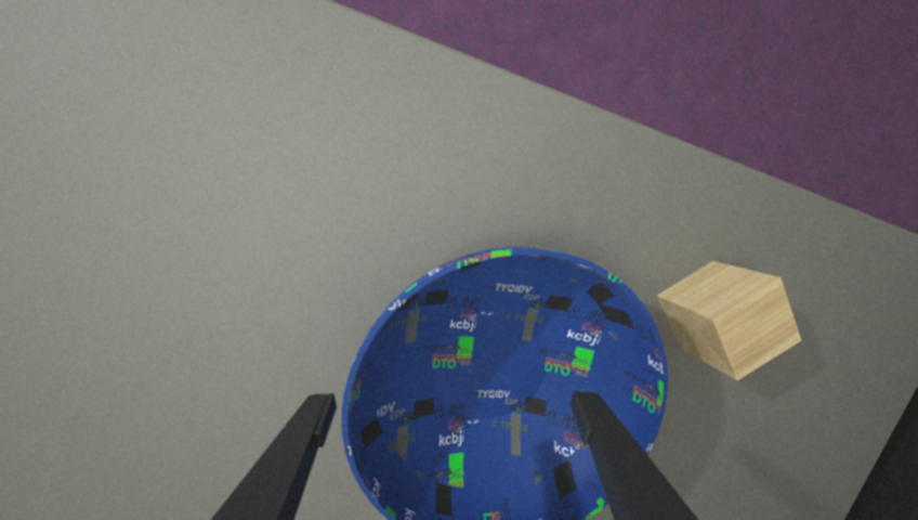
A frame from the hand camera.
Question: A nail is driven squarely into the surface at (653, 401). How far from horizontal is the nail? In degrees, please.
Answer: 5°

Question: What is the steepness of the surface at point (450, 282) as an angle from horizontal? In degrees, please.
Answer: 42°

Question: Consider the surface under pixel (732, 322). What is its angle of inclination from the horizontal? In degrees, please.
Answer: 0°

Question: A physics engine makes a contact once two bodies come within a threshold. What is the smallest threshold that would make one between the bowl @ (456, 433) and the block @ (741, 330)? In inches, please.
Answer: 1.5in

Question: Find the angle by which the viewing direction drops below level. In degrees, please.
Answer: 75°

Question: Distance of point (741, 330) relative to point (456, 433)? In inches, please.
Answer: 7.3in

